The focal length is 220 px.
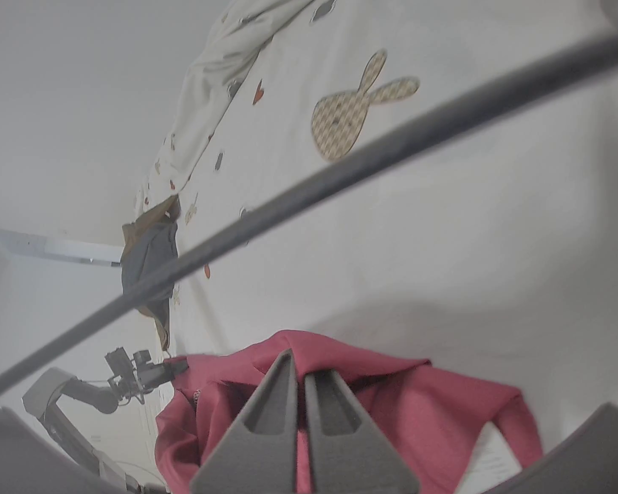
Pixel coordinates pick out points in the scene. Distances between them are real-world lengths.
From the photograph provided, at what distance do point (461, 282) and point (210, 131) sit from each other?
21.18 inches

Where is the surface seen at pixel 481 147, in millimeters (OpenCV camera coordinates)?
(75, -42, 76)

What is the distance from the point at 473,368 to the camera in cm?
7.1

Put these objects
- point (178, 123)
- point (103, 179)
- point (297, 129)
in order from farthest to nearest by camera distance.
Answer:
point (103, 179) → point (178, 123) → point (297, 129)

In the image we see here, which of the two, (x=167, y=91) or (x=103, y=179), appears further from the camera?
(x=103, y=179)

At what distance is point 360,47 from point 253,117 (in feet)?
0.598

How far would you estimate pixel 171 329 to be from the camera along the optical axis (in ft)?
1.901

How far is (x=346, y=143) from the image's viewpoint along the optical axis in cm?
13.6

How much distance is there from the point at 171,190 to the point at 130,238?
0.978ft

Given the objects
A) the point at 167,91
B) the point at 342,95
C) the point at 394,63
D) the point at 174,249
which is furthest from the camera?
the point at 167,91

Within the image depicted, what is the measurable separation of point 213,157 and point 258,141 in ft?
0.708

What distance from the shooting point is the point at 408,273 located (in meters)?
0.099

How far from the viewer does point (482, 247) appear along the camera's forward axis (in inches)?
2.97

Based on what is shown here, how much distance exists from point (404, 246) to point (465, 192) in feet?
0.123

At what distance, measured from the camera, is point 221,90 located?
36.0cm

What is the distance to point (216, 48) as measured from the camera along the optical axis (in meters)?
0.286

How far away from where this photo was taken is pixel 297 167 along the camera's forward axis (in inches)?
6.89

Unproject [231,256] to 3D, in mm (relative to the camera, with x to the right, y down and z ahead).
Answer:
(-95, 12, 261)

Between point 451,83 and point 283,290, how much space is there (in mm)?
174

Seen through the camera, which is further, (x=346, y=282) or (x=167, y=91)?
(x=167, y=91)

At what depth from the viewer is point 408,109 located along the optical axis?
4.03 inches

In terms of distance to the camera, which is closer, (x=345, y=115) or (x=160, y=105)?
(x=345, y=115)

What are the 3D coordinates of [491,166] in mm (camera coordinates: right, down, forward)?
(77, -33, 73)
